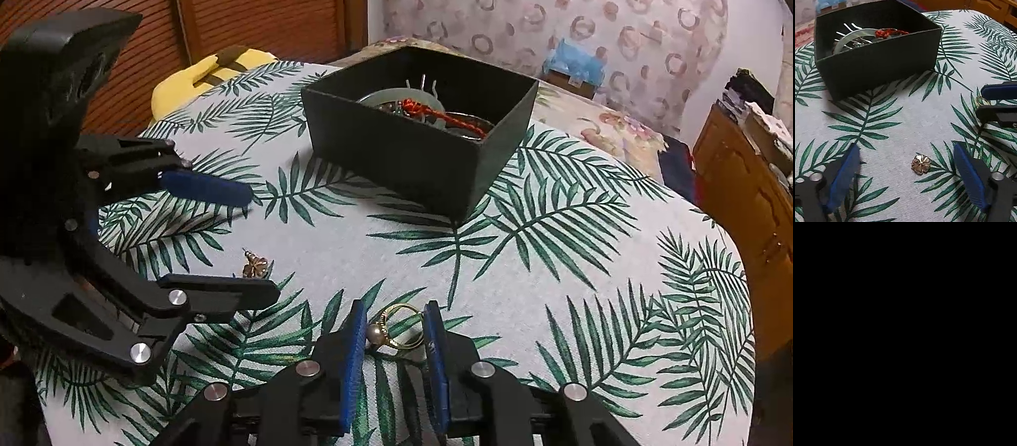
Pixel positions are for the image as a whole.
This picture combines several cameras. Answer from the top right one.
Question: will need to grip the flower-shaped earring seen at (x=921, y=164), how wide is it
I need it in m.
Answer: Probably around 0.016 m.

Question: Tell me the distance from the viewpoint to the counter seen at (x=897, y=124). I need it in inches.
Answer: Estimated at 5.8 in.

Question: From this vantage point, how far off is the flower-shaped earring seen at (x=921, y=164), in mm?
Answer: It's roughly 120 mm from the lens.

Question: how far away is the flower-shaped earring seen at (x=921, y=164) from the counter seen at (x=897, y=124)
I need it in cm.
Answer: It comes to 4.4 cm.

